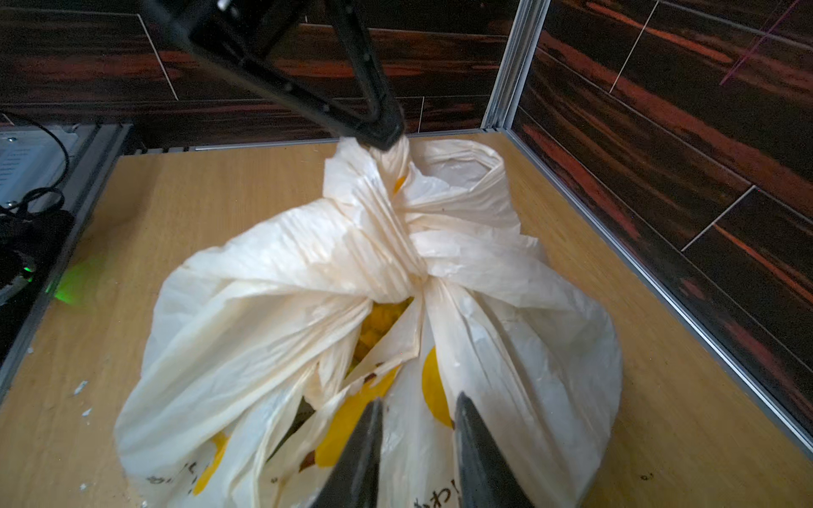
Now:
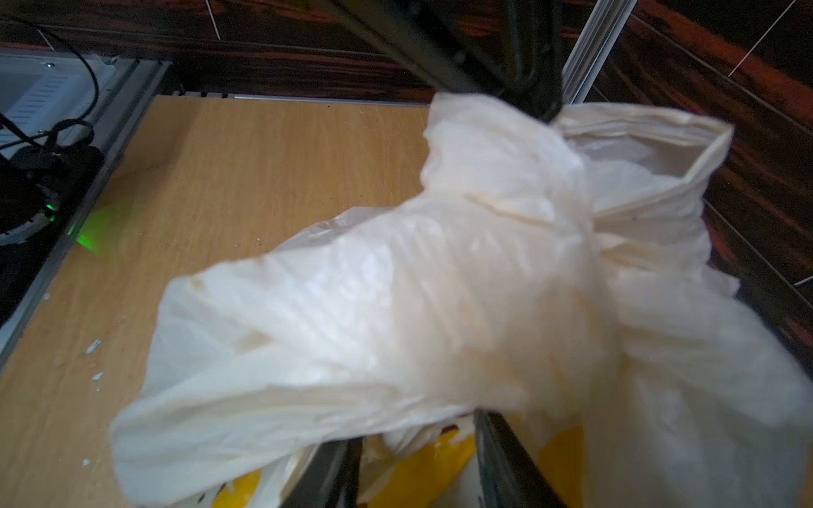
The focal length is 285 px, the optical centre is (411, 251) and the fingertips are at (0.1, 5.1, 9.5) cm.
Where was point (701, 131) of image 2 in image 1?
[495, 160]
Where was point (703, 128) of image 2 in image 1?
[496, 159]
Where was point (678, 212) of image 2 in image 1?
[477, 208]
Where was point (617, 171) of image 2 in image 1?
[429, 183]
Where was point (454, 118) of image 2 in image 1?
[335, 155]
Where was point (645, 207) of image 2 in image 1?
[447, 203]
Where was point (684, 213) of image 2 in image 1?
[483, 208]
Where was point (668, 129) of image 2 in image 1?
[486, 158]
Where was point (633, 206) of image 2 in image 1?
[438, 203]
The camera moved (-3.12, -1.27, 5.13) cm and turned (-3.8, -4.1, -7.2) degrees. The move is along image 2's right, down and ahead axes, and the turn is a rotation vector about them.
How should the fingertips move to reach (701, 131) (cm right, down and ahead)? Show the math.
Same point in image 1: (495, 160)
Lens distortion: small
Without the rotation = (495, 160) rotated by (3.8, 4.1, 7.2) degrees = (533, 149)
Parallax in x = 533 − 701 = -168 px
Pixels from centre = 533 − 411 = 122 px
Depth = (focal length × move right − pixels from centre × move ahead) / parallax = (285 × (-3.12) − 122 × 5.13) / (-168) = (-889.2 − 625.86) / (-168) = -1515.06 / (-168) = 9.0 cm
Right of the camera ≈ 9.1 cm
Down from the camera ≈ -3.6 cm
From the fingertips = (right, down, depth) − fingertips = (9.1, -3.6, 9.0) − (0.1, 5.1, 9.5) = (9.0, -8.7, -0.5) cm
Would the fingertips close on that exact spot? no
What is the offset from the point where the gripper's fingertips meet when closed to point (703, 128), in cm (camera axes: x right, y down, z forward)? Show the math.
Same point in image 1: (496, 159)
Lens distortion: small
Without the rotation = (496, 159) rotated by (3.8, 4.1, 7.2) degrees = (534, 148)
Parallax in x = 534 − 703 = -169 px
Pixels from centre = 534 − 411 = 123 px
Depth = (focal length × move right − pixels from centre × move ahead) / parallax = (285 × (-3.12) − 123 × 5.13) / (-169) = (-889.2 − 630.99) / (-169) = -1520.19 / (-169) = 9.0 cm
Right of the camera ≈ 9.2 cm
Down from the camera ≈ -3.6 cm
From the fingertips = (right, down, depth) − fingertips = (9.2, -3.6, 9.0) − (0.1, 5.1, 9.5) = (9.1, -8.7, -0.5) cm
Would the fingertips close on that exact spot? no
